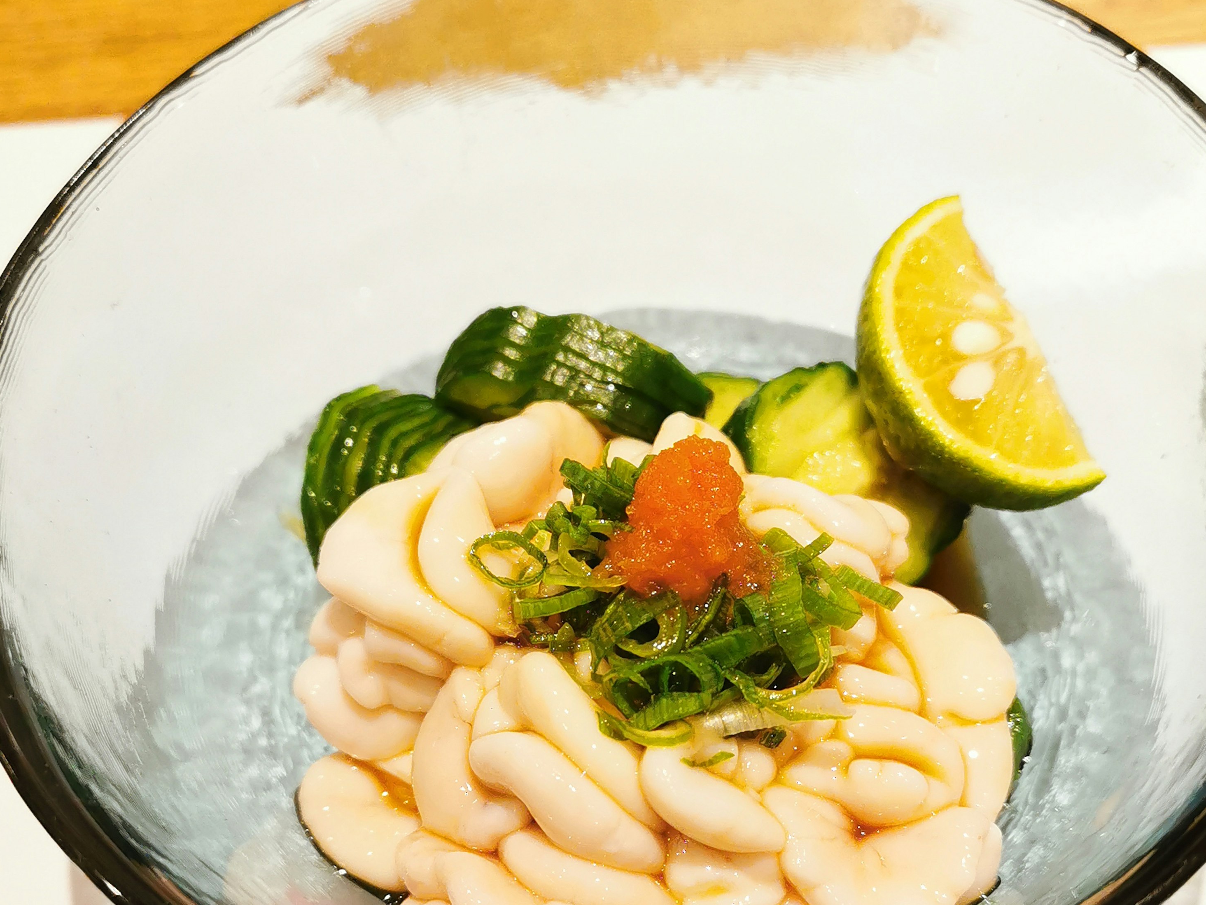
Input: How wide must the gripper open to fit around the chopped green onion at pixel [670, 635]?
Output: ~3.5 cm.
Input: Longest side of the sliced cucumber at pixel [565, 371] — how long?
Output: ~2.8 cm.
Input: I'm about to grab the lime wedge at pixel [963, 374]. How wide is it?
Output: ~1.8 cm.
